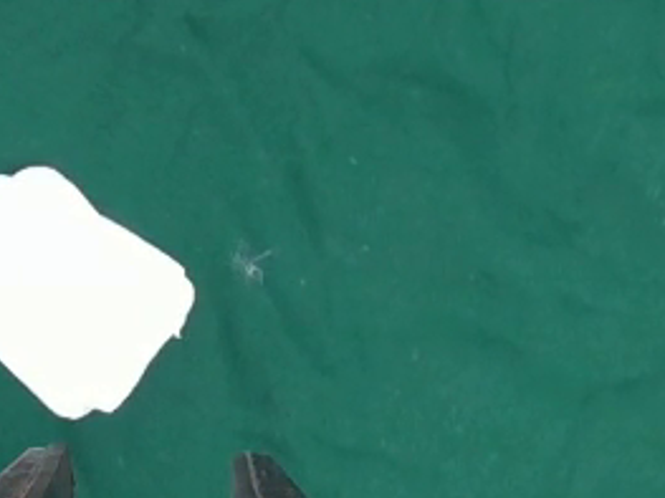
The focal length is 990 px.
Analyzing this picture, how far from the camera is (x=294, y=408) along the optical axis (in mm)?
315

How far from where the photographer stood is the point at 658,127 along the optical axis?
0.358 m

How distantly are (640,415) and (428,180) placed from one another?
0.391 ft

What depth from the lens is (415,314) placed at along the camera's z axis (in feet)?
1.079

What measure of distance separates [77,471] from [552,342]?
166 millimetres

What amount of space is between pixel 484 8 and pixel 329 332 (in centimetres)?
11.2

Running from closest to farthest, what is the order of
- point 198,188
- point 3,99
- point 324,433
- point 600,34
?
point 3,99, point 198,188, point 324,433, point 600,34

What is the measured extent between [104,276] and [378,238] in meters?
0.089

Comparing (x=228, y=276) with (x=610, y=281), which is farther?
(x=610, y=281)

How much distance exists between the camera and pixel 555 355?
350 mm

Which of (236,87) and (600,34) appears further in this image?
(600,34)

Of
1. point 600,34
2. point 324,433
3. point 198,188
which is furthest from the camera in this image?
point 600,34

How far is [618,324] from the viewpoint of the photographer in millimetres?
359

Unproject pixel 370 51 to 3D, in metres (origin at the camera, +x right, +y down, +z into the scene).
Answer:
(0.010, -0.060, 0.316)

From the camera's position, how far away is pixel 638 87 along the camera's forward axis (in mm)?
353

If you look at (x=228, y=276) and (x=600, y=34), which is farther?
(x=600, y=34)

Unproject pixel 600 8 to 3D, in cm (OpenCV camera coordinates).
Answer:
(8.5, -7.6, 34.5)

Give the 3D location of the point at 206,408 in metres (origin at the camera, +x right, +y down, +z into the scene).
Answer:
(-0.040, 0.050, 0.304)

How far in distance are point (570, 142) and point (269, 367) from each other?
0.125m

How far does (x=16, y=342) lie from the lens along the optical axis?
27.7 cm

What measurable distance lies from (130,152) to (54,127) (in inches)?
0.91

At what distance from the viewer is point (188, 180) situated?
0.974ft

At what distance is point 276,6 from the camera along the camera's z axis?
0.304m
